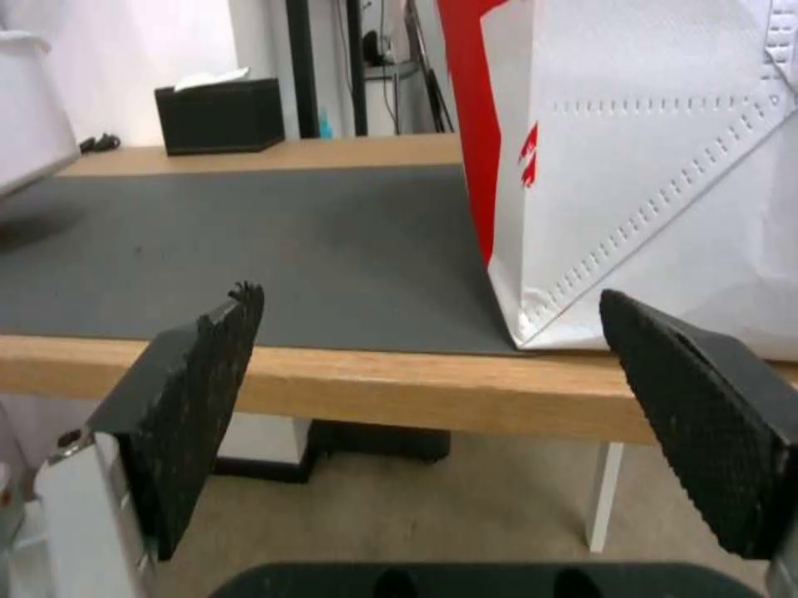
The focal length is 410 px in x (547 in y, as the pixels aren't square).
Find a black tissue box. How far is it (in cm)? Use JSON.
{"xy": [225, 117], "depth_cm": 75.4}
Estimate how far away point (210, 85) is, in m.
0.74
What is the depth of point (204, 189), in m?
0.57
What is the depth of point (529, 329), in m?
0.25
